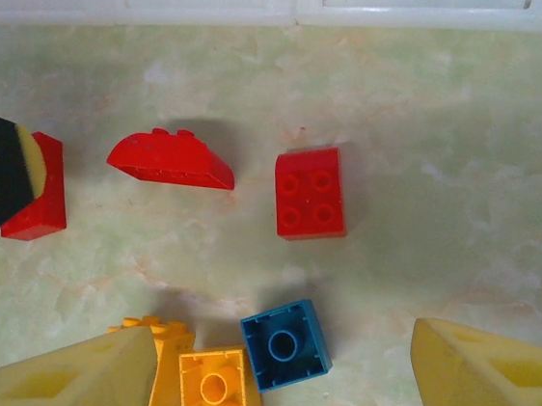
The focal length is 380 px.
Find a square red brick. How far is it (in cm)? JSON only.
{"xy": [311, 194], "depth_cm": 18.1}
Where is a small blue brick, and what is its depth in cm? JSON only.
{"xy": [284, 342], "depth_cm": 17.2}
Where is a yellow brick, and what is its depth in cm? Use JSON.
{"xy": [217, 386], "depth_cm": 17.3}
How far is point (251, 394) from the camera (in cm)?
16.8
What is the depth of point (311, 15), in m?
0.191
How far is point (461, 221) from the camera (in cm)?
17.8
